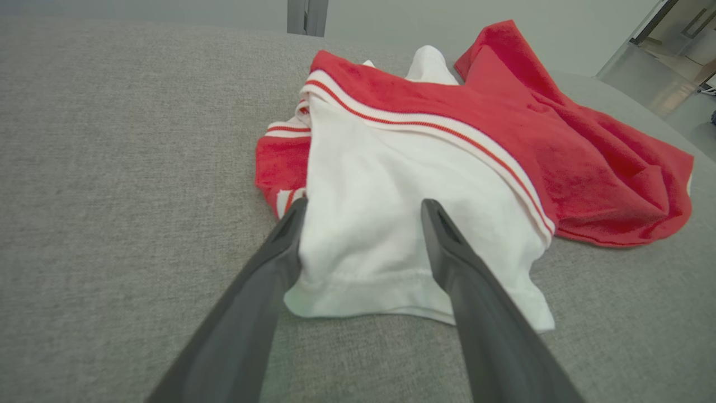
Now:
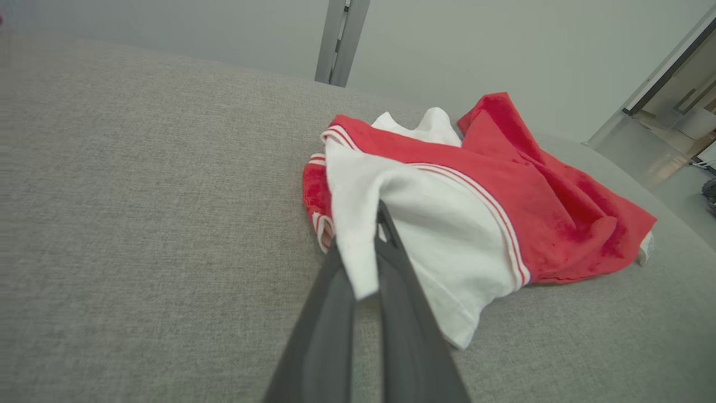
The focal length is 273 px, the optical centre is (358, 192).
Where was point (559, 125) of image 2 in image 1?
[566, 59]
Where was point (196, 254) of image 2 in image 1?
[109, 286]
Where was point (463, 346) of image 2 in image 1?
hidden
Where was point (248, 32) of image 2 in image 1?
out of view
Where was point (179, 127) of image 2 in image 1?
[91, 111]
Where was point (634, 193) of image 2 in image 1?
[657, 131]
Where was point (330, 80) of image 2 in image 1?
[305, 33]
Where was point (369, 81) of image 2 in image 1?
[350, 29]
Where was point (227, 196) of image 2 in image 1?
[153, 198]
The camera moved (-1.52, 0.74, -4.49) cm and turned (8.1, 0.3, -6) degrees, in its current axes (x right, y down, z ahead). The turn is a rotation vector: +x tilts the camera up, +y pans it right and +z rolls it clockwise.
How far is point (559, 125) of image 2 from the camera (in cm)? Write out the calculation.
In image 1: (566, 59)
Lens distortion: small
Without the rotation = (566, 59) rotated by (-8.1, -0.3, 6) degrees = (564, 125)
Disparity in x = 564 - 559 = 5 px, too small to triangulate
Estimated depth ≈ 89.9 cm
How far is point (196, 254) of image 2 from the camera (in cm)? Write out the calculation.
In image 1: (109, 286)
Lens distortion: too large to triangulate
Estimated depth ≈ 13.7 cm
